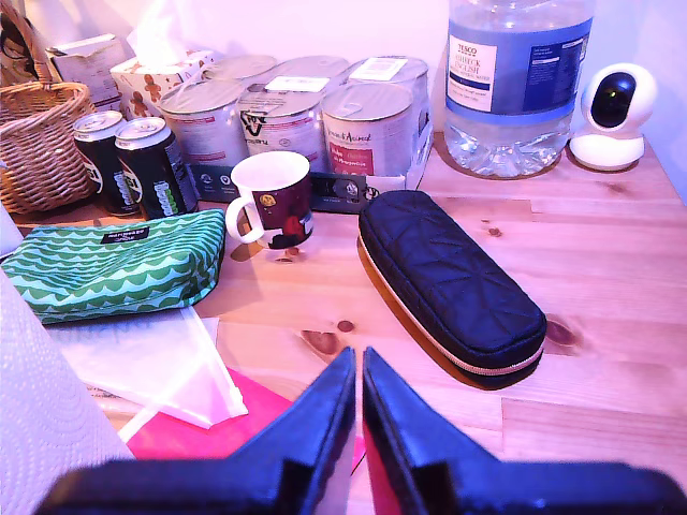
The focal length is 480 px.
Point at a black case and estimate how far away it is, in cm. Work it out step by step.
Location: (451, 279)
Opposite edges: (407, 331), (486, 252)
Apparent size = sqrt((486 - 407)**2 + (331 - 252)**2) = 112 px
Actual size ~ 9.6 cm
Depth = focal length * actual size / apparent size = 480 * 9.6 / 112 = 41.1 cm
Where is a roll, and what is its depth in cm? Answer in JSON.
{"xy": [43, 430], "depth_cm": 20.8}
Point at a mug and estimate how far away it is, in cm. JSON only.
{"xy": [274, 197], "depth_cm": 48.5}
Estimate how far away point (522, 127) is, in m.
0.551
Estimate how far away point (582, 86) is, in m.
0.607
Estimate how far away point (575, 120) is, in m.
0.610
